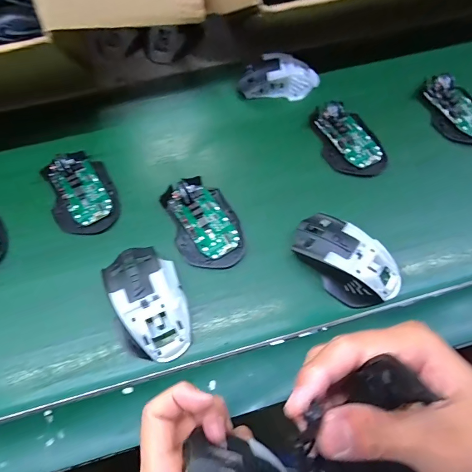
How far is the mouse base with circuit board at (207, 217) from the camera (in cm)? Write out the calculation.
Opposite edges: (187, 178), (220, 268)
Actual size ≈ 10.6 cm
Apparent size = √((220 − 187)² + (268 − 178)²) = 96 px
Focal length ≈ 330 px
Distance = focal length × actual size / apparent size = 330 × 10.6 / 96 = 36.4 cm
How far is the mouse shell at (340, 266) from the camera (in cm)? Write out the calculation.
Opposite edges: (310, 216), (384, 302)
Actual size ≈ 11.6 cm
Apparent size = √((384 − 310)² + (302 − 216)²) = 113 px
Distance = focal length × actual size / apparent size = 330 × 11.6 / 113 = 33.9 cm
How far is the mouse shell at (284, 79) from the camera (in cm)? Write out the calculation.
Opposite edges: (240, 77), (320, 82)
Actual size ≈ 11.1 cm
Apparent size = √((320 − 240)² + (82 − 77)²) = 80 px
Distance = focal length × actual size / apparent size = 330 × 11.1 / 80 = 45.8 cm
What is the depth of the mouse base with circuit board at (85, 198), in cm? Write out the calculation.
Opposite edges: (68, 153), (92, 235)
Actual size ≈ 10.1 cm
Apparent size = √((92 − 68)² + (235 − 153)²) = 85 px
Distance = focal length × actual size / apparent size = 330 × 10.1 / 85 = 39.2 cm
